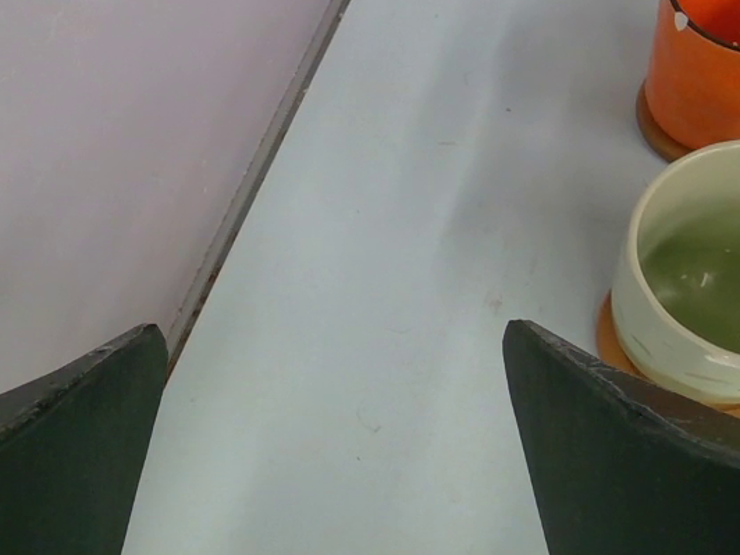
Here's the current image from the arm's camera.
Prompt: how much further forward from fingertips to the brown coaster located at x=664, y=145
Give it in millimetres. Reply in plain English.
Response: In the pointing direction, the distance still to close between the jaws and the brown coaster located at x=664, y=145 is 173 millimetres.

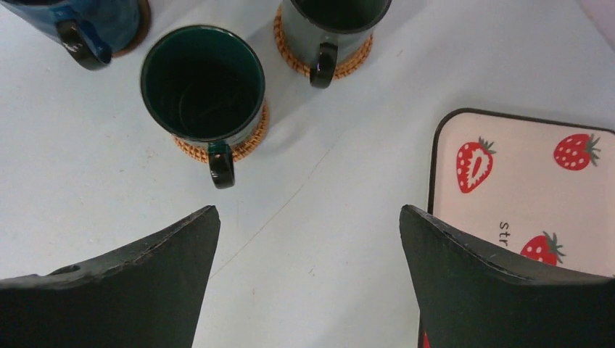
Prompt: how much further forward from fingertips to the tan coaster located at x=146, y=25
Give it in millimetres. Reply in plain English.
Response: In the pointing direction, the distance still to close between the jaws and the tan coaster located at x=146, y=25 is 230 millimetres.

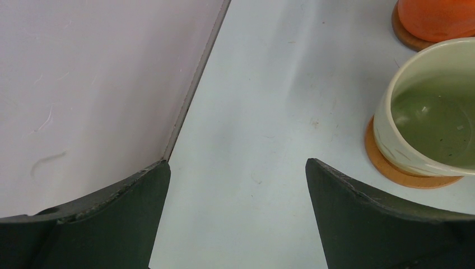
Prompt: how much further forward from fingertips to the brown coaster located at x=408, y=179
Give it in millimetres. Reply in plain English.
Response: In the pointing direction, the distance still to close between the jaws and the brown coaster located at x=408, y=179 is 29 millimetres.

